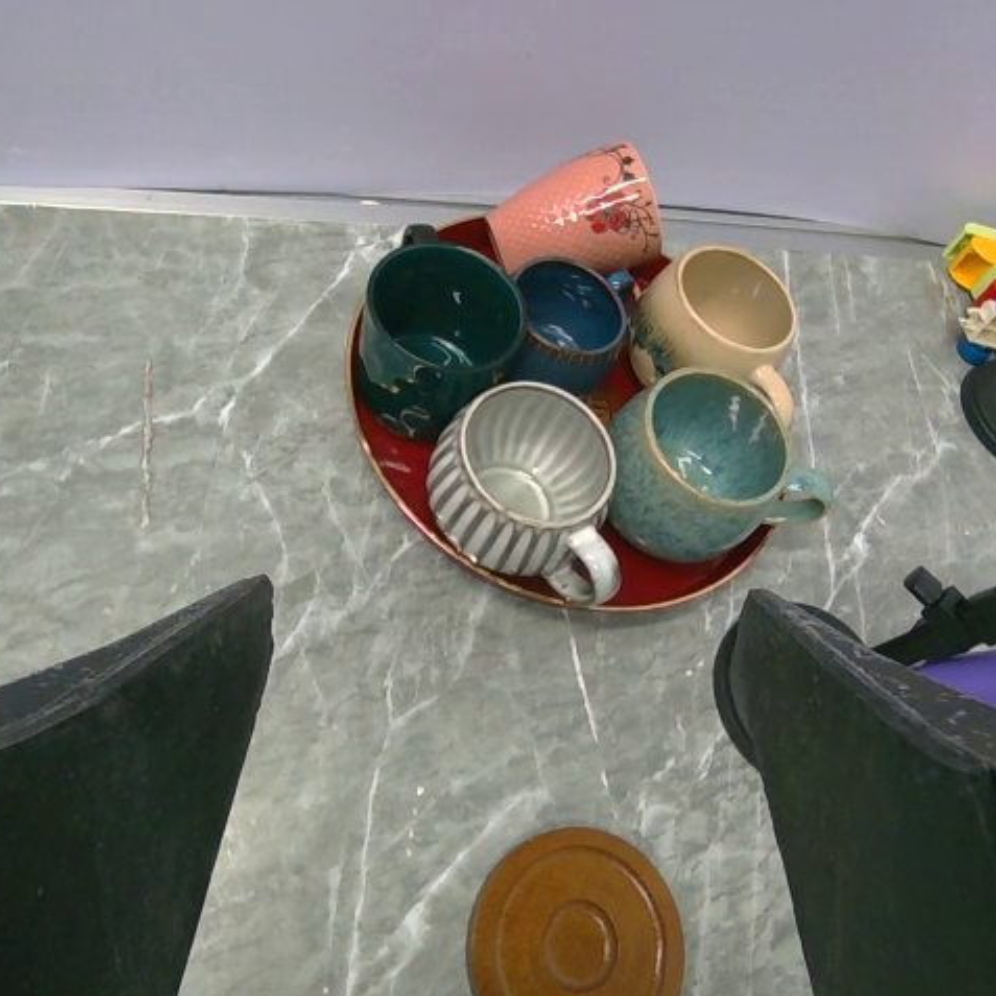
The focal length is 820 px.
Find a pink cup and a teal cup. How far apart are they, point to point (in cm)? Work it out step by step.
Pink cup: at (591, 209), depth ≈ 51.8 cm
Teal cup: at (727, 475), depth ≈ 50.0 cm
Gap across the image ≈ 18.8 cm
Depth gap = 51.8 - 50.0 = 1.8 cm
Distance = sqrt(gap across the image^2 + depth gap^2) = sqrt(18.8^2 + 1.8^2) = 18.9 cm
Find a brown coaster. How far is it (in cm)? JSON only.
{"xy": [573, 919], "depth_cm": 40.0}
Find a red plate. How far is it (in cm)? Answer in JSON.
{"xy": [656, 583], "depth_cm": 49.3}
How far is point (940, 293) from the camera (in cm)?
73.5
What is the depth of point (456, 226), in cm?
55.3
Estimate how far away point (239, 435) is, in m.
0.47
